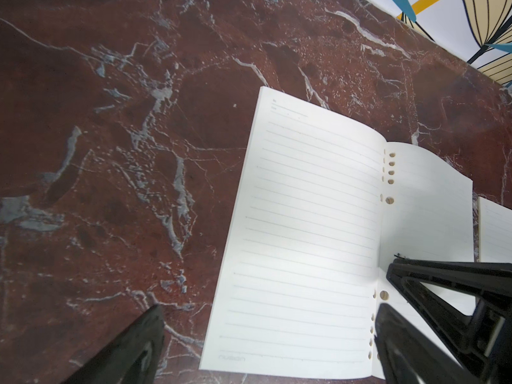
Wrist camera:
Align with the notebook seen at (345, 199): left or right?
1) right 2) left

1)

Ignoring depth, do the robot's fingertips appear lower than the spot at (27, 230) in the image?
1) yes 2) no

1)

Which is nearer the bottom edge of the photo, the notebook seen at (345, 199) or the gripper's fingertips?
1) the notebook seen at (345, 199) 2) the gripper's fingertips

2)

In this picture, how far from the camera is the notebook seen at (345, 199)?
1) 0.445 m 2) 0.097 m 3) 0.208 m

3)

